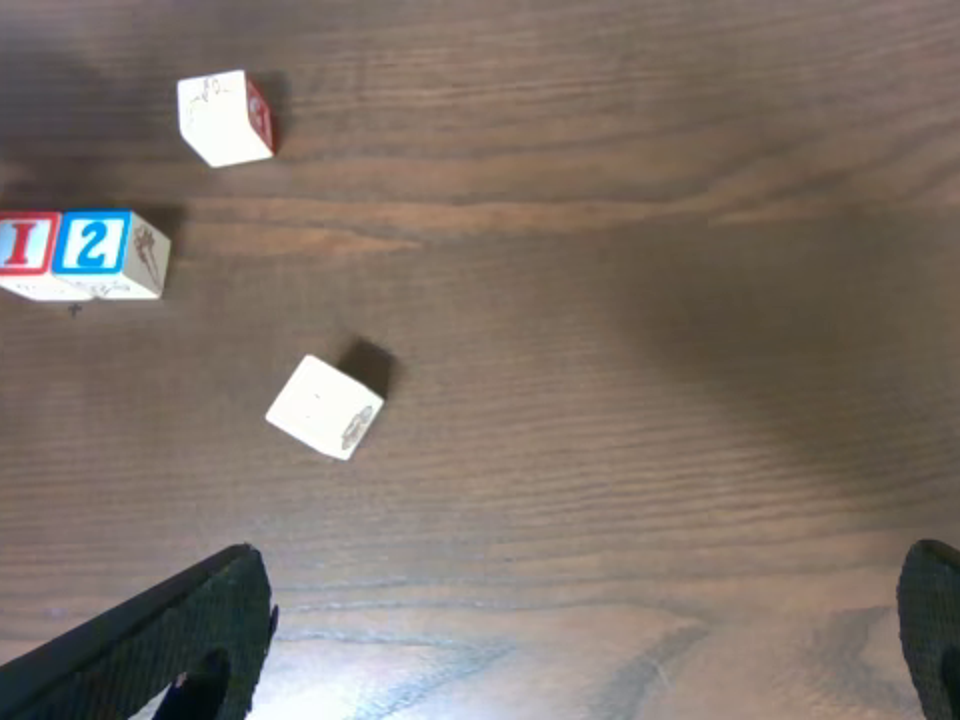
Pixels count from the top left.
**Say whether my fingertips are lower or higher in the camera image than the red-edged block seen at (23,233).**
Lower

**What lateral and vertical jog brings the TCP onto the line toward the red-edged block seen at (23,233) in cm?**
Left by 23.5 centimetres and up by 0.6 centimetres

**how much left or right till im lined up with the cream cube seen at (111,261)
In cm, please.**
Left by 19.5 centimetres

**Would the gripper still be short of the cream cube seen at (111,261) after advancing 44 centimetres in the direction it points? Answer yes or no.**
No

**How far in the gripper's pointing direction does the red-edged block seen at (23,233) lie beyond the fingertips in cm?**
19.6 centimetres

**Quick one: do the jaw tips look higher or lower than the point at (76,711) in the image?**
Higher

